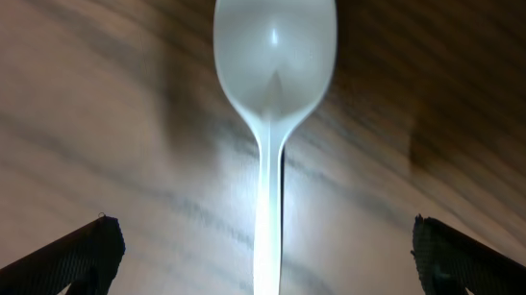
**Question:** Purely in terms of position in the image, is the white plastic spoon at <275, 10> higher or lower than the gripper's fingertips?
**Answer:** Higher.

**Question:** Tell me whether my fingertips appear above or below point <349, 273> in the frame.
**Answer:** Above.

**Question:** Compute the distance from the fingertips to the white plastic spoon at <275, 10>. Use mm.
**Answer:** ~68 mm.

